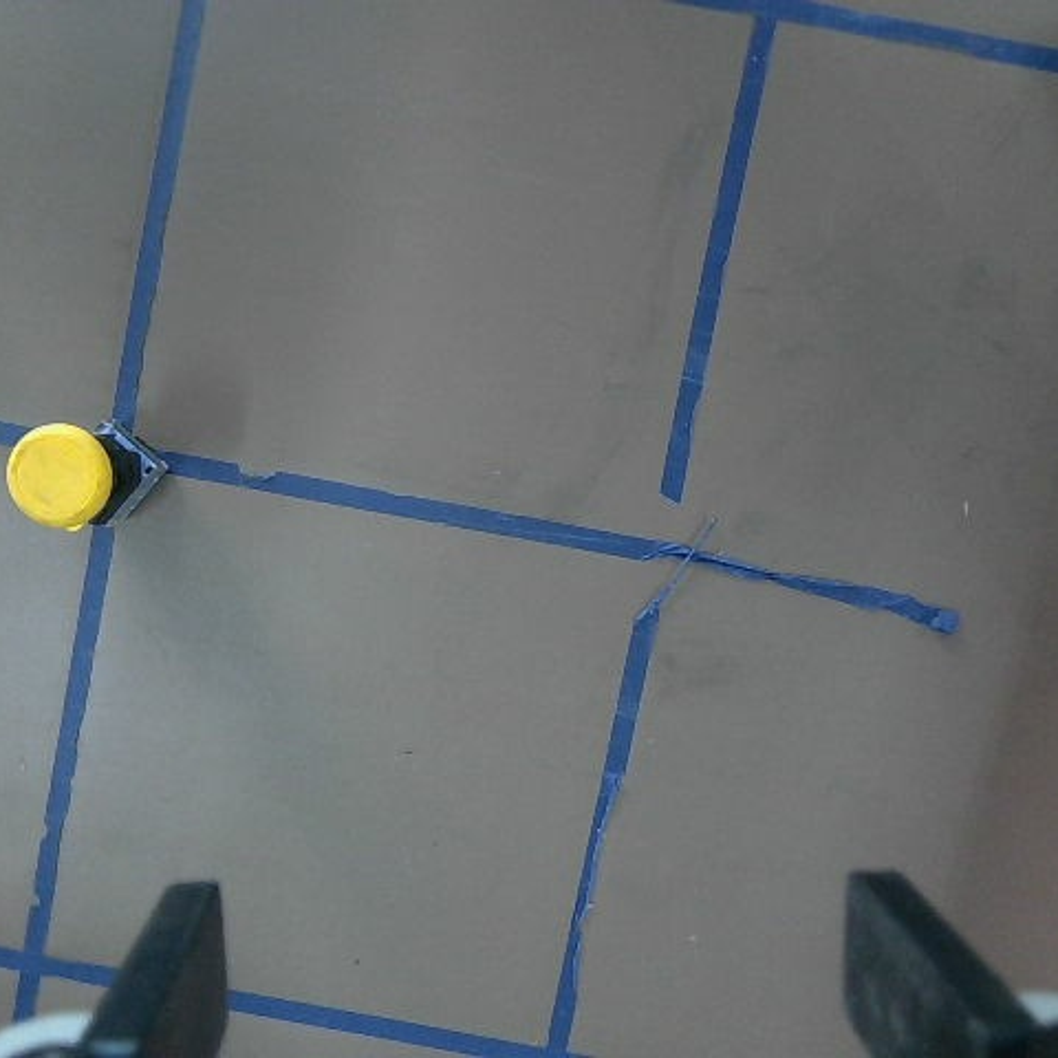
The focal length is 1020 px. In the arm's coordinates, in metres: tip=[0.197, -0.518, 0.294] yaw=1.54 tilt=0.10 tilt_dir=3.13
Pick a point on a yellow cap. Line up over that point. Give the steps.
Yellow cap: at (58, 468)
Going straight down, the gripper lands at: (487, 660)
Error right in the picture ≈ -0.157 m
Error up in the picture ≈ 0.083 m
Picture right, in the arm's axes = (cos(yaw), sin(yaw)) = (cos(1.54), sin(1.54)) = (0.031, 1.000)
Picture up, in the arm's axes = (-sin(yaw), cos(yaw)) = (-1.000, 0.031)
Move = error right × picture right + error up × picture up = -0.157 × (0.031, 1.000) + 0.083 × (-1.000, 0.031) = (-0.088, -0.154) m
Goal = tip + move = (0.197, -0.518) + (-0.088, -0.154) = (0.109, -0.672) m
Distance to move = √((-0.088)² + (-0.154)²) = 0.177 m
Lined up to begin with (within 0.02 m)? 0.177 ≥ 0.02, so no
